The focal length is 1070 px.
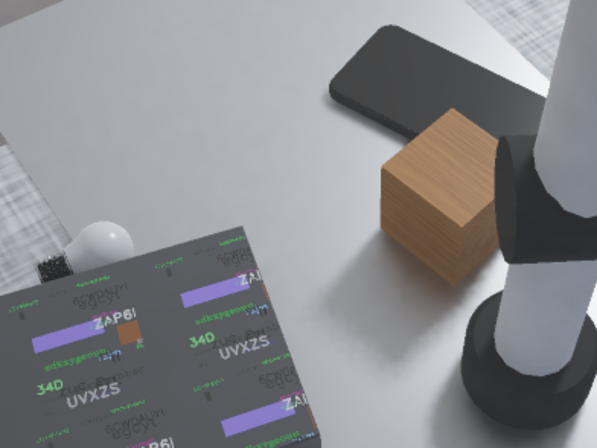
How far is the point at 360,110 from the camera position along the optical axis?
65.2cm

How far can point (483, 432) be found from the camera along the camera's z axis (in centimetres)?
53.2

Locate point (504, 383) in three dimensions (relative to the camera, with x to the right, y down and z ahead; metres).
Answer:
(0.099, 0.077, 0.509)

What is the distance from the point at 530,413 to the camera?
512mm

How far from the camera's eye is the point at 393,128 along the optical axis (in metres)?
0.644

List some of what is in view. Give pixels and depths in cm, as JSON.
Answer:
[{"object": "box", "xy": [128, 392], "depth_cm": 52.8}, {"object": "bulb", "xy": [89, 252], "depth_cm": 57.4}, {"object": "cube", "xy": [443, 195], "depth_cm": 54.8}]

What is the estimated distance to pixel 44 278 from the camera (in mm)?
577

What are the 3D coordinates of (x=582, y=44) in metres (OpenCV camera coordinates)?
(0.089, -0.056, 0.332)

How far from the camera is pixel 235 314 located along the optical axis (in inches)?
21.66

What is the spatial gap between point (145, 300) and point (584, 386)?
0.225 metres

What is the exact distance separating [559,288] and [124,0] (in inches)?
15.58

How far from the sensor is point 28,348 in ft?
1.789

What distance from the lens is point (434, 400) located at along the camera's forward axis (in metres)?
0.544
